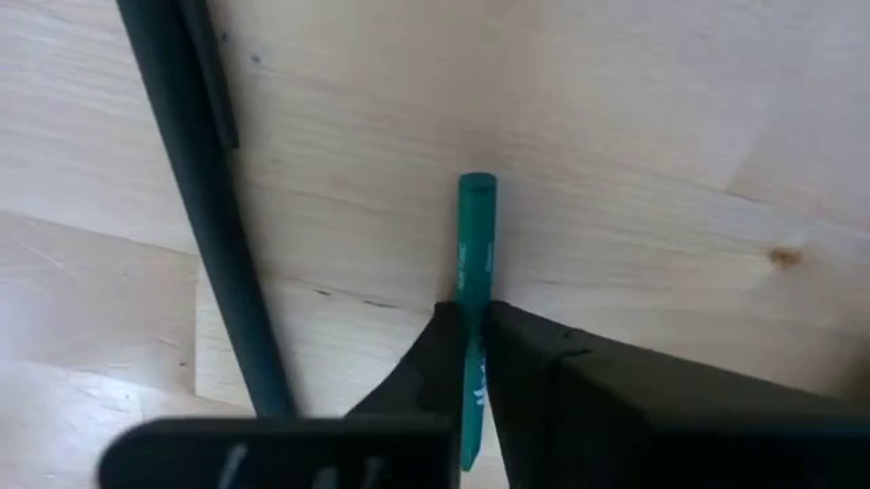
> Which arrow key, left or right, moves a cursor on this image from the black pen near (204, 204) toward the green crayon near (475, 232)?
right
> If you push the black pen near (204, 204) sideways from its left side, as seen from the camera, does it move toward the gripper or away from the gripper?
toward the gripper
